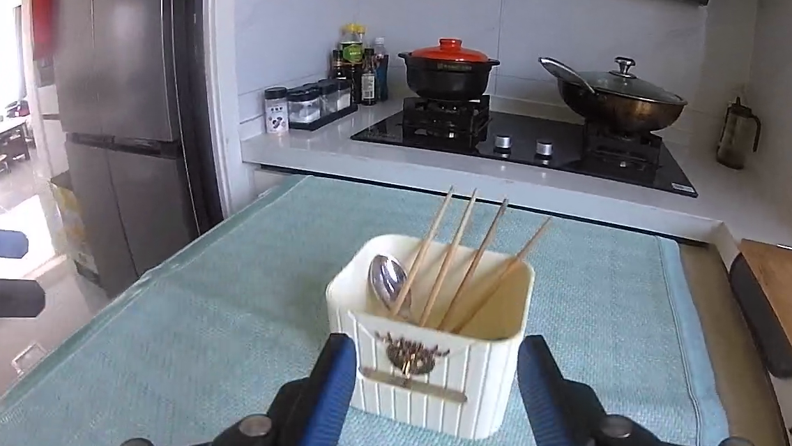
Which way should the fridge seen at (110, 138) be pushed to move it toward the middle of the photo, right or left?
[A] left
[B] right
B
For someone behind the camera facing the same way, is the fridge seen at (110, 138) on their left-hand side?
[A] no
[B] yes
B
